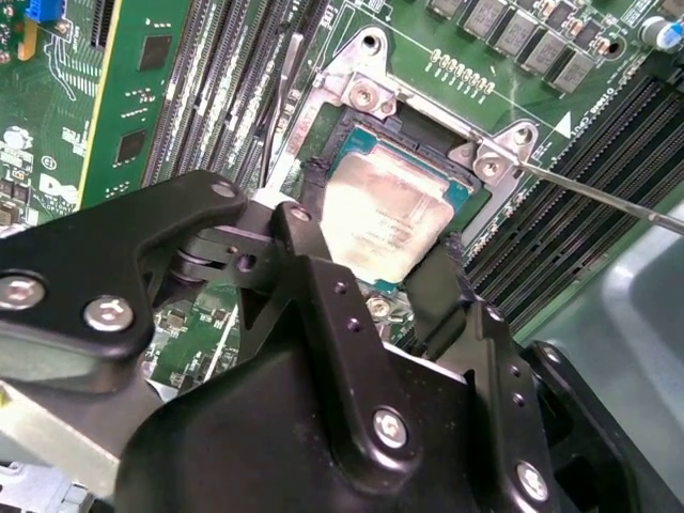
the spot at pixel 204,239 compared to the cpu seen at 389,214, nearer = spot at pixel 204,239
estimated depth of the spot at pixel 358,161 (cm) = 13.3
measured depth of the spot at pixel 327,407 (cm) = 6.6
